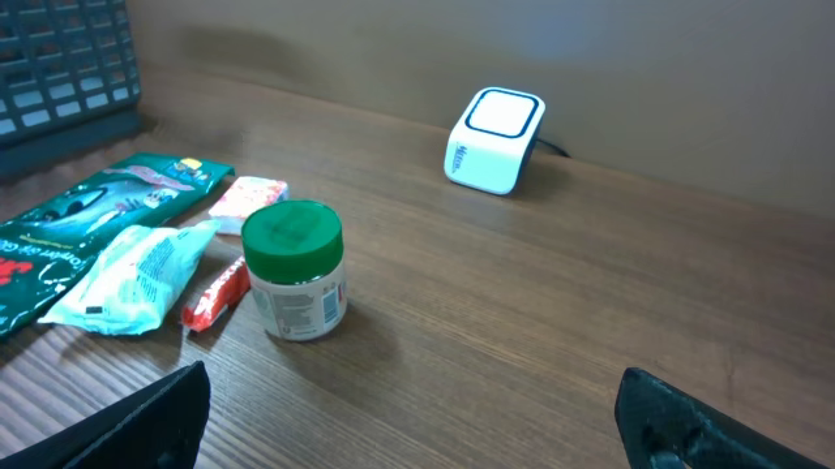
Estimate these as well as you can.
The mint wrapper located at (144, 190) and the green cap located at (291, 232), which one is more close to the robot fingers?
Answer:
green cap
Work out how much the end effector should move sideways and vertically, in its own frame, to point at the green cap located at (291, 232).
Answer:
left by 8.0 cm; down by 4.2 cm
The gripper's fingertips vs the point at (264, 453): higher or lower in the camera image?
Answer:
higher
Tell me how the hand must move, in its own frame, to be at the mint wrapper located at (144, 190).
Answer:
left by 27.6 cm; down by 6.7 cm; forward by 33.2 cm
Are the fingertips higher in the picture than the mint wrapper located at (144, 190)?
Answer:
no
